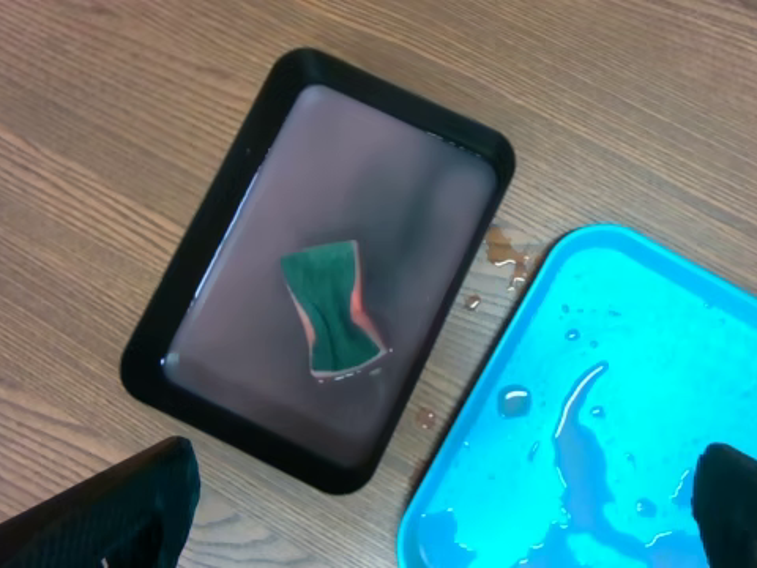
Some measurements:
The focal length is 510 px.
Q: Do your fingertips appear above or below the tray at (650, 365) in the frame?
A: below
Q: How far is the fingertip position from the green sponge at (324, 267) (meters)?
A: 0.279 meters
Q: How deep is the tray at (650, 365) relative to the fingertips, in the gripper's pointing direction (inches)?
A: 9.7 inches
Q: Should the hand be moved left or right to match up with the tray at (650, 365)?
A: right
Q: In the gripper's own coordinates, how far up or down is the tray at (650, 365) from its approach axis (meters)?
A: 0.150 meters down
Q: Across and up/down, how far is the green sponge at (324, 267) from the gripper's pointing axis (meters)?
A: 0.085 meters left, 0.074 meters down
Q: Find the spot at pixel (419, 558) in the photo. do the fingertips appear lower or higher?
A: higher
